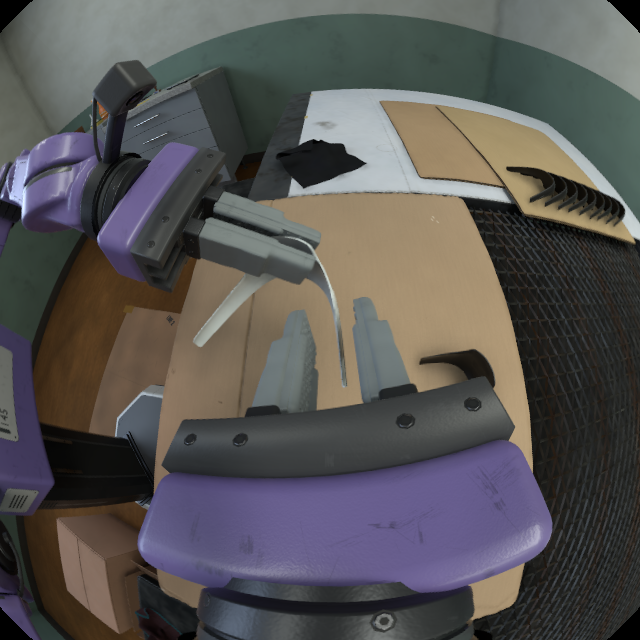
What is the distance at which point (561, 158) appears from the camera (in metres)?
0.393

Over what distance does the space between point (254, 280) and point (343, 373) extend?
0.099 meters

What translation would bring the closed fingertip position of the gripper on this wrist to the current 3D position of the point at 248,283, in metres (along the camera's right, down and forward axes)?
(-0.063, -0.031, 0.038)

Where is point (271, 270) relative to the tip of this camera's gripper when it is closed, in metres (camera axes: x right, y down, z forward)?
(-0.040, -0.036, 0.016)

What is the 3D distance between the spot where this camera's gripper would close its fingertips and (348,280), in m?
0.134

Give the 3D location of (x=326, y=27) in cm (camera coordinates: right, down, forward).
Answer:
(3.9, -174.2, 82.5)

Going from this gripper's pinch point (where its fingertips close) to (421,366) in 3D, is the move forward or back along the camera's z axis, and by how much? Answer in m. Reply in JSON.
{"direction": "forward", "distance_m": 0.073}

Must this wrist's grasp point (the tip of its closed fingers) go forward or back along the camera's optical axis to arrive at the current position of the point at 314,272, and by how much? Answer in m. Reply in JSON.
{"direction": "forward", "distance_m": 0.035}

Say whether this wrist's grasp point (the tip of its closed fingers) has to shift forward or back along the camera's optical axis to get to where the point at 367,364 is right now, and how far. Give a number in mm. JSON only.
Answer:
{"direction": "back", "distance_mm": 60}

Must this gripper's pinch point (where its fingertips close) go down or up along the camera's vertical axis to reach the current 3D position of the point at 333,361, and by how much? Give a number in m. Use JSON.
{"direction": "down", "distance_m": 0.036}

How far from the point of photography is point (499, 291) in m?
0.250

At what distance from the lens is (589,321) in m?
0.249

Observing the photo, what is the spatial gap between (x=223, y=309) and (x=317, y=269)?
0.076 metres

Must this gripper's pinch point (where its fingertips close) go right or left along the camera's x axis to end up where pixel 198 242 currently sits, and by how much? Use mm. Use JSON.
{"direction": "left", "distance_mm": 82}

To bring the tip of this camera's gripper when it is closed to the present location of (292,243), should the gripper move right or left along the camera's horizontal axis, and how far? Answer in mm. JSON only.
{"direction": "left", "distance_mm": 26}

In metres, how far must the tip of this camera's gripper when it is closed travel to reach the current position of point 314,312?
0.112

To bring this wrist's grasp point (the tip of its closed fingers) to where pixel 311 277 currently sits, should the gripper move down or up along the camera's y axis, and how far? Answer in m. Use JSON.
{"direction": "up", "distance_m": 0.035}

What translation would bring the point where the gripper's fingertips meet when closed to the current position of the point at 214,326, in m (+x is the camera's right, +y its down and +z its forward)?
(-0.088, 0.002, 0.033)

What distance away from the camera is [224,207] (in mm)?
148

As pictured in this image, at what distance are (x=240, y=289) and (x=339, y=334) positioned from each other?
8.4 centimetres
